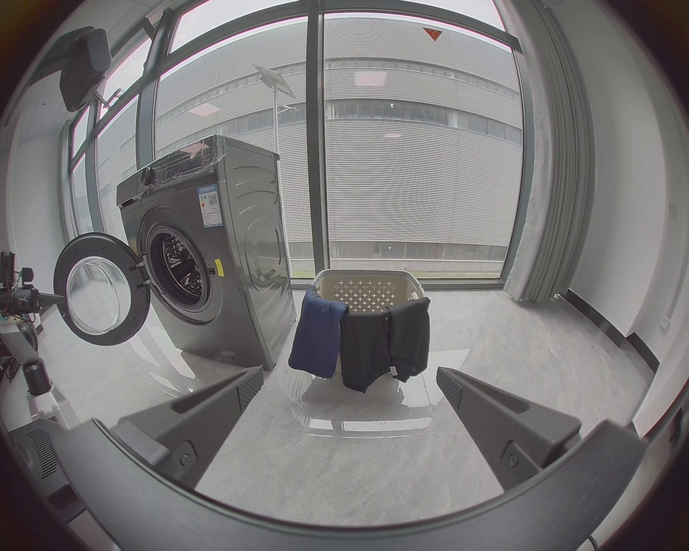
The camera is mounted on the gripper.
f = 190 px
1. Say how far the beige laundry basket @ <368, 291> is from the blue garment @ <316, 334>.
32.4 centimetres.
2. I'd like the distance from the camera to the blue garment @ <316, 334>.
55.1 centimetres.
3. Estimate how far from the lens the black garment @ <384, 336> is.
55.0 centimetres.
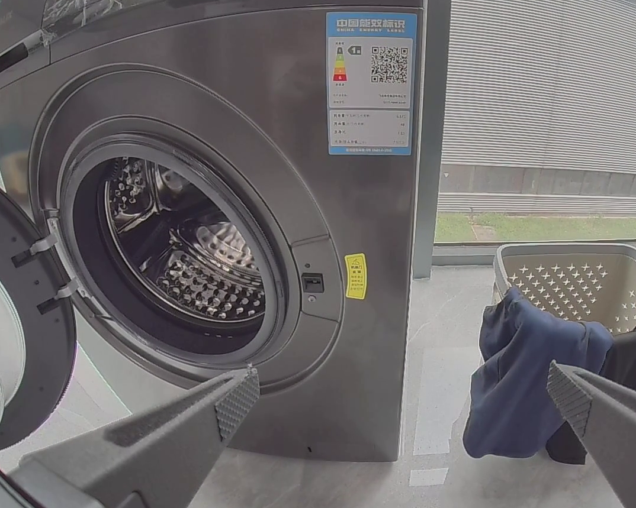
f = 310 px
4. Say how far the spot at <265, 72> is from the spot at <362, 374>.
35.5 centimetres.
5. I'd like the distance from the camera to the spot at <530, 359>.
35.8 centimetres.
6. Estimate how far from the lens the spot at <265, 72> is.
21.9 centimetres.
